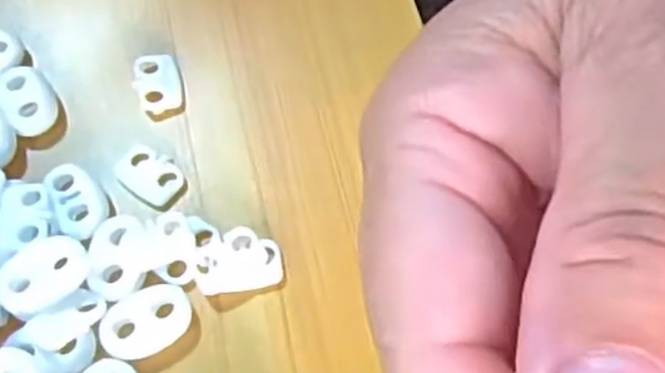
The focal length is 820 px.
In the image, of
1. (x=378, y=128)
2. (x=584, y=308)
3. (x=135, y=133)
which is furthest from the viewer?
(x=135, y=133)

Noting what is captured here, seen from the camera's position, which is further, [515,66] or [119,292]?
[119,292]

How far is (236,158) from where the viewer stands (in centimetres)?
22.0

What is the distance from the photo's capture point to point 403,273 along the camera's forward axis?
110 mm

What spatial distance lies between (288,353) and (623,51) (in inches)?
4.51

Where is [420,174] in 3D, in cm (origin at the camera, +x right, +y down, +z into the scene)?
(1.2, -0.2, 11.6)

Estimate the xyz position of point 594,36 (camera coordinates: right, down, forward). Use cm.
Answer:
(3.7, -2.1, 11.4)

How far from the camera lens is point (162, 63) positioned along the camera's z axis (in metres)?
0.232

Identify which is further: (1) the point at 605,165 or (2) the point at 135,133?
(2) the point at 135,133

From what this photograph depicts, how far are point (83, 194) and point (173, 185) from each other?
0.023 m

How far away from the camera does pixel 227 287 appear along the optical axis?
0.199 meters

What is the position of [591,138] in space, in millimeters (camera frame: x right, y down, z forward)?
(34, -6, 109)

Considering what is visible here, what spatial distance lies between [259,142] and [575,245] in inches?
5.17

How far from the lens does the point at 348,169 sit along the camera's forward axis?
21.6 cm

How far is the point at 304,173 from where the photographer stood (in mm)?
216

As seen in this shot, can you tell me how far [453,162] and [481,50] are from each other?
0.058 feet

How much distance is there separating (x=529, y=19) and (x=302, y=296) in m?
0.103

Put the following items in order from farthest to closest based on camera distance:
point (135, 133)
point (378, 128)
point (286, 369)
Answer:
point (135, 133)
point (286, 369)
point (378, 128)

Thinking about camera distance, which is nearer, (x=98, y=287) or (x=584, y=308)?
(x=584, y=308)

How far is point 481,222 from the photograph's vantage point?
0.113 m

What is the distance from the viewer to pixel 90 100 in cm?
22.8

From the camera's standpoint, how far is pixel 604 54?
0.113 m

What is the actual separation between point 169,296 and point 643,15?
129 millimetres
